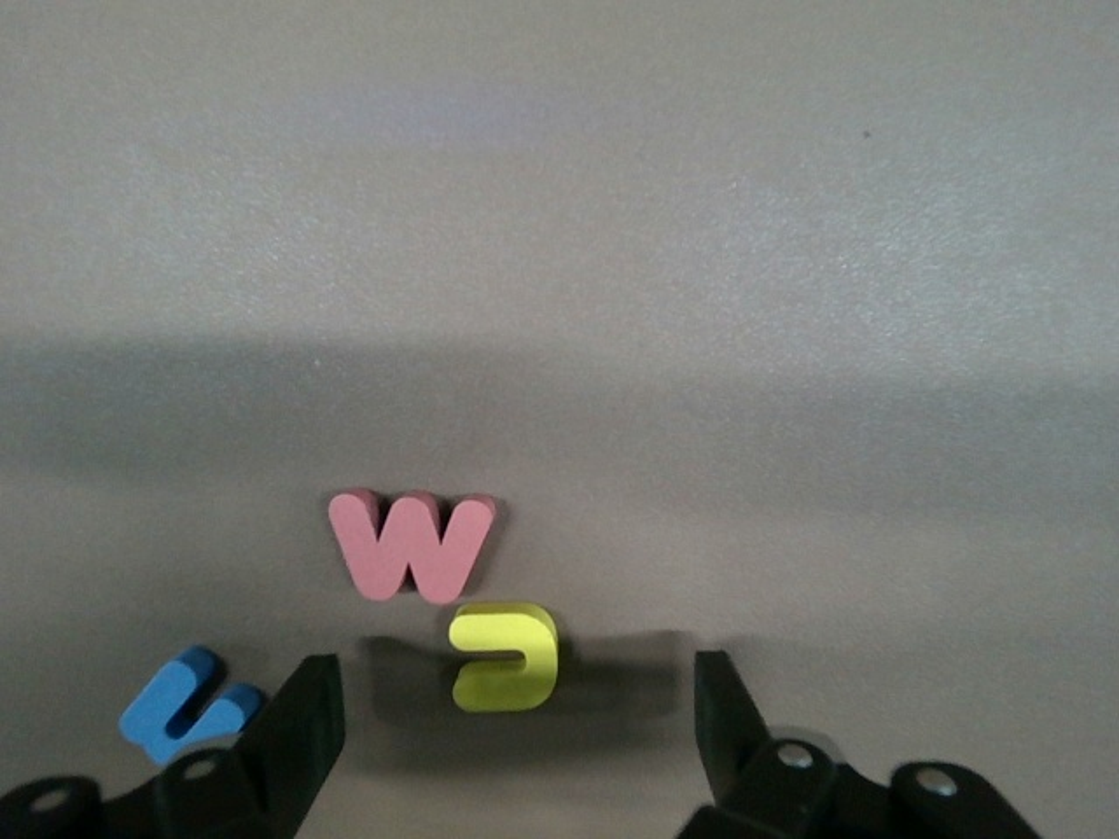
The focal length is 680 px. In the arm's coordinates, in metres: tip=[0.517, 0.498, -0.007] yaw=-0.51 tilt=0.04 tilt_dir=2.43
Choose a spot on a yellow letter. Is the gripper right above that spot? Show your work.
Yellow letter: pixel (483, 628)
Spot straight below the gripper: (519, 668)
Offset right in the image ~ -0.006 m
Offset up in the image ~ 0.015 m
Image right, in the arm's axes = (cos(yaw), sin(yaw)) = (cos(-0.51), sin(-0.51)) = (0.873, -0.488)
Image up, in the arm's axes = (-sin(yaw), cos(yaw)) = (0.488, 0.873)
Move = offset right * image right + offset up * image up = -0.006 * (0.873, -0.488) + 0.015 * (0.488, 0.873) = (0.002, 0.016) m
New position = tip + move = (0.517, 0.498) + (0.002, 0.016) = (0.519, 0.514) m
Distance to move = sqrt(0.002**2 + 0.016**2) = 0.016 m
Lined up (within 0.02 m)? 0.016 < 0.02, so yes
